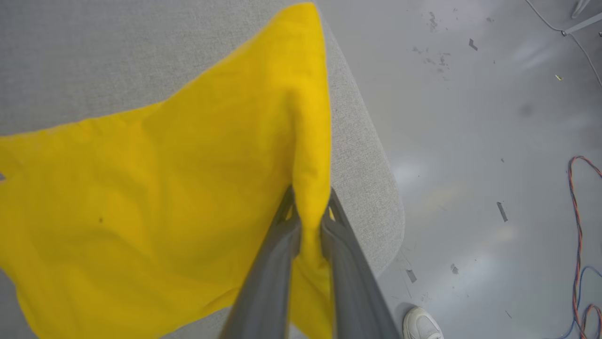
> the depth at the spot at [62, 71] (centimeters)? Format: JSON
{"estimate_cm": 17.4}
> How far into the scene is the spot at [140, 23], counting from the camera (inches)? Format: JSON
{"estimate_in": 8.0}
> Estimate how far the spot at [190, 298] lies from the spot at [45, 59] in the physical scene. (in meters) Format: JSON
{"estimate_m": 0.218}
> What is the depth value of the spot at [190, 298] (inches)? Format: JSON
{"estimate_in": 6.0}
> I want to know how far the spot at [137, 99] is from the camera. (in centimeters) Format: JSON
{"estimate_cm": 18.8}
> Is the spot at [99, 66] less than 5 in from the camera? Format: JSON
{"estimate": false}
